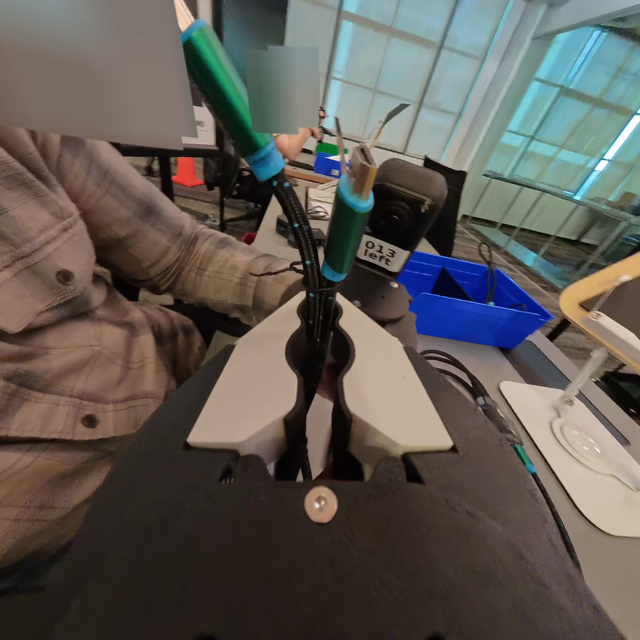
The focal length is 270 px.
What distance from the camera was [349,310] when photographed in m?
0.11

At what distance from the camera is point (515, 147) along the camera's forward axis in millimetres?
4432

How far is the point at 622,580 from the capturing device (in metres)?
0.28

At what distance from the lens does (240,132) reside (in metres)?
0.07

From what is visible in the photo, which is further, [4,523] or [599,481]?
[599,481]

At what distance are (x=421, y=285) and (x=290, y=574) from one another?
722mm

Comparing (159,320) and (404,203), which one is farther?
(159,320)

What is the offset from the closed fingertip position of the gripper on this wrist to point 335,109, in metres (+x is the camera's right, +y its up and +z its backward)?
(0.249, 3.361, -4.161)

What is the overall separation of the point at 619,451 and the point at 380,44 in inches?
213.85

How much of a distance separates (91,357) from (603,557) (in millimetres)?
562

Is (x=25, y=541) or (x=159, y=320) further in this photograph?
(x=159, y=320)

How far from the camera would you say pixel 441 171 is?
1.25m

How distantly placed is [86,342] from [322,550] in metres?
0.28

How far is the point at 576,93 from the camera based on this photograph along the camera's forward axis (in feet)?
13.27

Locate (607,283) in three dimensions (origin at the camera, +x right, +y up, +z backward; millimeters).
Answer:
(427, 54, -398)

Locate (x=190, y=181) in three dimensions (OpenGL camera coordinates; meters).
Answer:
(-1.559, 1.663, -3.224)

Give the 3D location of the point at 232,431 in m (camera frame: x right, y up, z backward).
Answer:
(-0.022, -0.028, -0.066)

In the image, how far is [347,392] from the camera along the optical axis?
0.253ft

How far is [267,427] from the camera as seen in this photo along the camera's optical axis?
0.07 metres

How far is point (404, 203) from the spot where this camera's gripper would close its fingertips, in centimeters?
7.2

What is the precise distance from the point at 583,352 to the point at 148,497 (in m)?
3.00

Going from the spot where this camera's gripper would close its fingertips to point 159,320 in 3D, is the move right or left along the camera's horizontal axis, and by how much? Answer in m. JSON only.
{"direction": "left", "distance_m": 0.254}

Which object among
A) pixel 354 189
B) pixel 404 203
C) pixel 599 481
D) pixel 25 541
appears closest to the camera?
pixel 354 189

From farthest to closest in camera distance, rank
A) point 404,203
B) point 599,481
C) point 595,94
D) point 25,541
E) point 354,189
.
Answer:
point 595,94 > point 599,481 > point 25,541 > point 404,203 > point 354,189

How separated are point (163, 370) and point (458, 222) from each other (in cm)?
564.8

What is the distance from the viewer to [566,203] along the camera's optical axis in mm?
4449

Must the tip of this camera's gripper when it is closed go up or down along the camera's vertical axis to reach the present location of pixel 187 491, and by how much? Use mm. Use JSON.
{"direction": "down", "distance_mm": 50}
